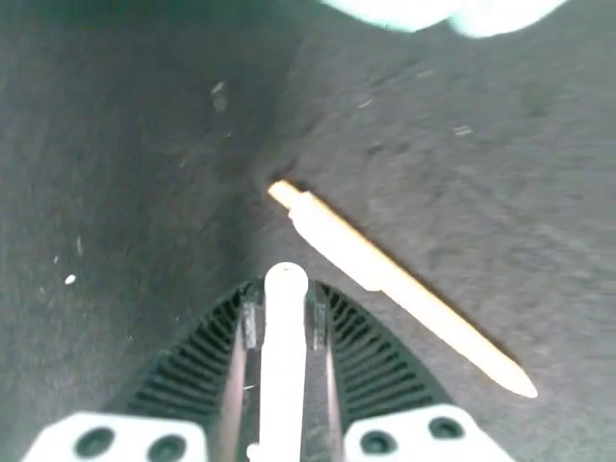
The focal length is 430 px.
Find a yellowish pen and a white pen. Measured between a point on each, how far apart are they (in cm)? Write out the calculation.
Yellowish pen: at (395, 279), depth ≈ 18.5 cm
White pen: at (286, 366), depth ≈ 13.3 cm
Offset across the image ≈ 4.7 cm
Depth offset = 18.5 - 13.3 = 5.2 cm
Total distance = √(offset across the image² + depth offset²) = √(4.7² + 5.2²) = 7.0 cm
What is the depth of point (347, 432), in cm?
7.9
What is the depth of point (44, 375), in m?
0.201
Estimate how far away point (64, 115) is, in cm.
17.7
